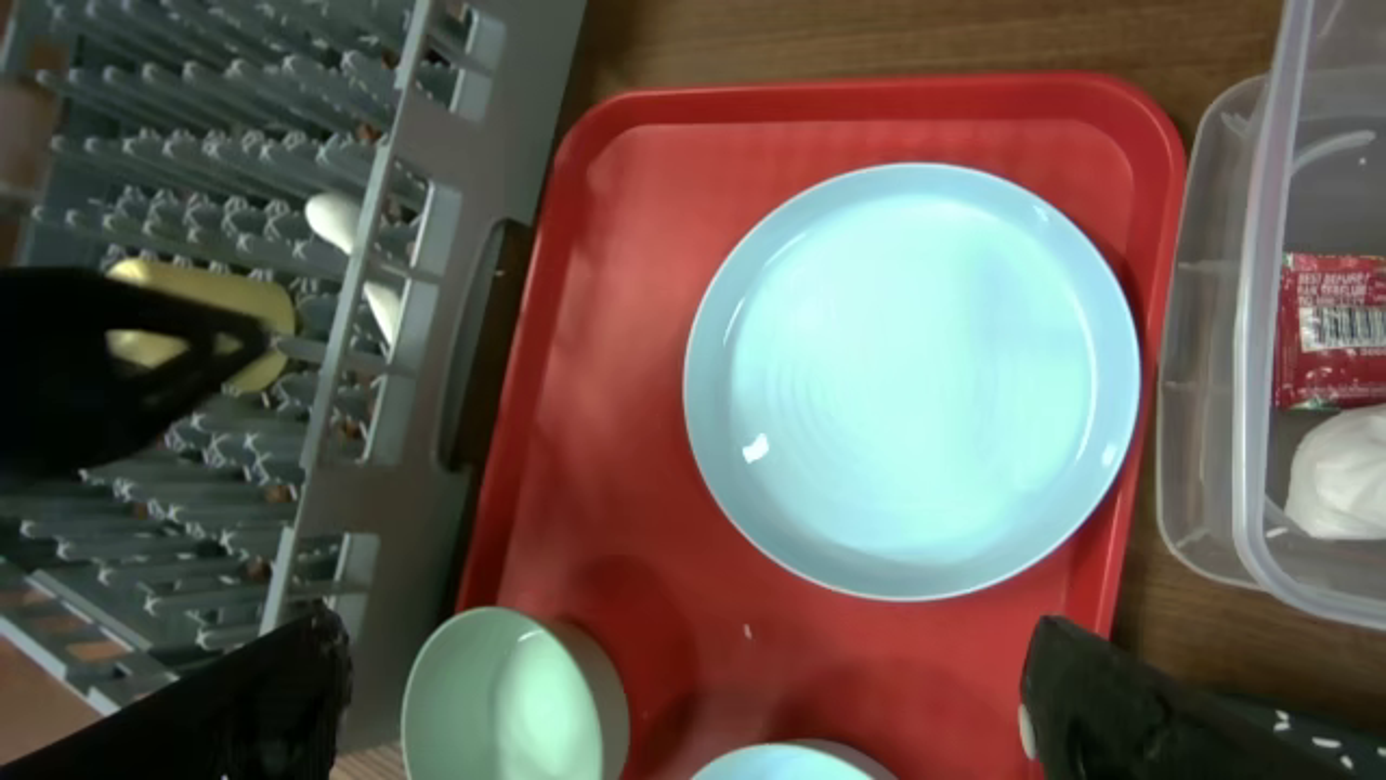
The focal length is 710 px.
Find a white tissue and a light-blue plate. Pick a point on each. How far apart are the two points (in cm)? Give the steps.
White tissue: pixel (1335, 508), depth ≈ 21.7 cm
Light-blue plate: pixel (912, 365), depth ≈ 30.7 cm
Difference in the image plane ≈ 11.4 cm
Depth difference = 30.7 - 21.7 = 9.0 cm
Straight-line distance = √(difference in the image plane² + depth difference²) = √(11.4² + 9.0²) = 14.5 cm
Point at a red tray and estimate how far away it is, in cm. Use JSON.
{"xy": [759, 657], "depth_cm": 32.1}
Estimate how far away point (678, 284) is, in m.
0.365
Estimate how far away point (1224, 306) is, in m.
0.252
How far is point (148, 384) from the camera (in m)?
0.250
